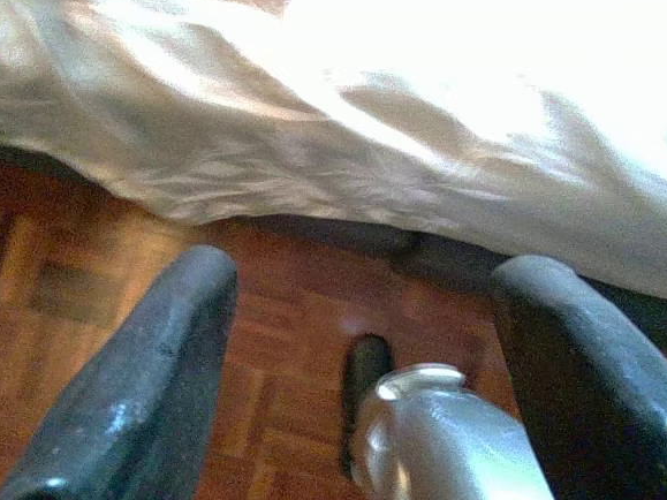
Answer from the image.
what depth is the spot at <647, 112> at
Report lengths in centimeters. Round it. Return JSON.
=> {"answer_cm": 27}
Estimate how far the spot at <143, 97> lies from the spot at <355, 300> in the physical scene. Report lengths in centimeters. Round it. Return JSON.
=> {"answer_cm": 47}
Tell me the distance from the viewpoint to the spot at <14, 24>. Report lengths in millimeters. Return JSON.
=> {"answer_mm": 290}
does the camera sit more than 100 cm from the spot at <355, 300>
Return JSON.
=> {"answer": false}
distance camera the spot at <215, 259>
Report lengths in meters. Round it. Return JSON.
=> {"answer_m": 0.10}
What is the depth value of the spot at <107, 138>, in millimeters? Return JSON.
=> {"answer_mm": 351}
